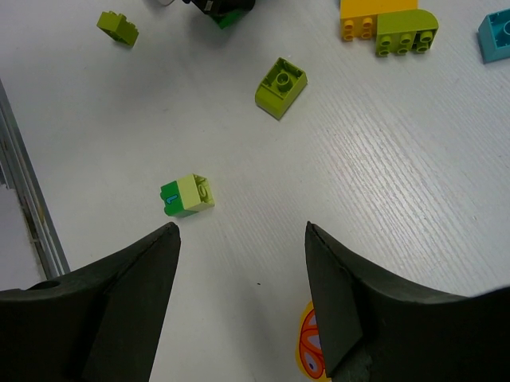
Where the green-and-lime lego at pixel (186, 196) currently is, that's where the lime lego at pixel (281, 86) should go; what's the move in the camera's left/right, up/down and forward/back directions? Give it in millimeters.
92 to the left, 105 down, 7 forward

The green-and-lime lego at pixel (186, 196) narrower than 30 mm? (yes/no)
no

